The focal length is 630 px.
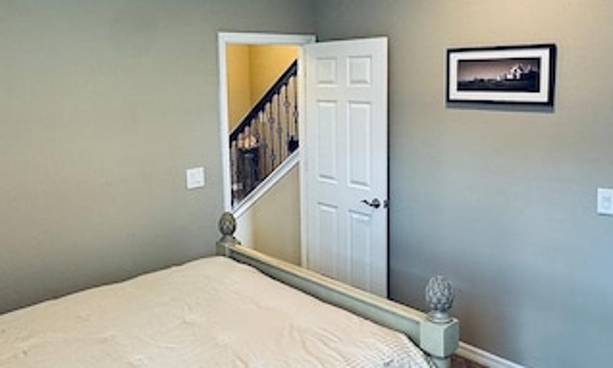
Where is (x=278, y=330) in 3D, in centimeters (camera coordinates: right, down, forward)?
(-11, 59, 248)

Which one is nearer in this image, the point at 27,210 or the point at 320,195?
the point at 27,210

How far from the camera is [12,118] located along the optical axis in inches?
125

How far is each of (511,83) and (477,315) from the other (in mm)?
1357

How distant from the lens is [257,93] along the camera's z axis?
8181 millimetres

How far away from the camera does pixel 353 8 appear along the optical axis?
426cm

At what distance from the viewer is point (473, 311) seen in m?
3.80

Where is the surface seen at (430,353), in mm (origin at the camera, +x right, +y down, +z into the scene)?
(478, 658, 2416)

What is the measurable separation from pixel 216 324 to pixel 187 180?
5.00ft

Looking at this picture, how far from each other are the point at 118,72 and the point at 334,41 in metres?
1.54

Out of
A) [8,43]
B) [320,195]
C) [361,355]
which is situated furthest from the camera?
[320,195]

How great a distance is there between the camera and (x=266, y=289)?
293 centimetres

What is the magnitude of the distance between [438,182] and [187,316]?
6.16 ft

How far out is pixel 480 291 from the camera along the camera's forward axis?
374 centimetres

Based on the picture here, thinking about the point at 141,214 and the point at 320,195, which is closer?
the point at 141,214

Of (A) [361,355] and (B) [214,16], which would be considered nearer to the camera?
(A) [361,355]

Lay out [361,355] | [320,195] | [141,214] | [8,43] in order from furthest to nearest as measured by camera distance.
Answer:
[320,195]
[141,214]
[8,43]
[361,355]

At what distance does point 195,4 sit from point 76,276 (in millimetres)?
1758

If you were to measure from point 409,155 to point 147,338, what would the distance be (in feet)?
7.14

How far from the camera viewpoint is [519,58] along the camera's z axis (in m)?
3.39

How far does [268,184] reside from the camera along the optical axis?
4.98 meters

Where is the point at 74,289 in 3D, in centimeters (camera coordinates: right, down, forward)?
(-131, 60, 345)

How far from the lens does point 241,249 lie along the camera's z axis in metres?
3.50
